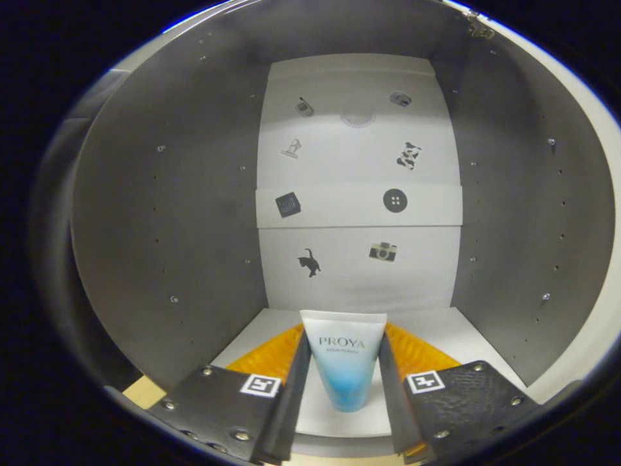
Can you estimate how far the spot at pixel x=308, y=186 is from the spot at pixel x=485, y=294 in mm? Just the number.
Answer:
326
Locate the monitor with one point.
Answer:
Not found.
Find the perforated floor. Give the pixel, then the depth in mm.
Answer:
Not in frame.
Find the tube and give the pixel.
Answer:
x=343, y=362
